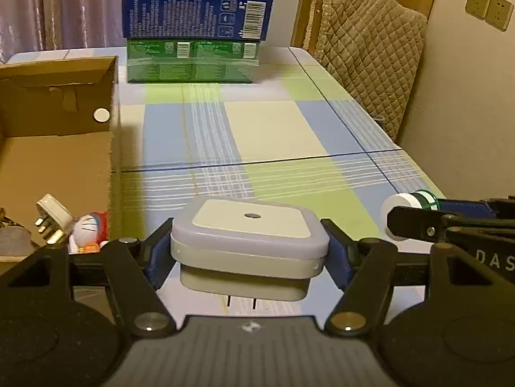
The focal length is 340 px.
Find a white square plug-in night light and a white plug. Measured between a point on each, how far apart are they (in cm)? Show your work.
White square plug-in night light: pixel (248, 240), depth ≈ 11.3 cm
White plug: pixel (51, 218), depth ≈ 31.2 cm
Gap in the image plane ≈ 22.1 cm
Depth gap = 31.2 - 11.3 = 19.9 cm
Distance = √(gap in the image plane² + depth gap²) = √(22.1² + 19.9²) = 29.7 cm
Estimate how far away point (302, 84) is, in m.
0.739
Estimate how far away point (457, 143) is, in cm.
94.8
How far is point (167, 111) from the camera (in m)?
0.582
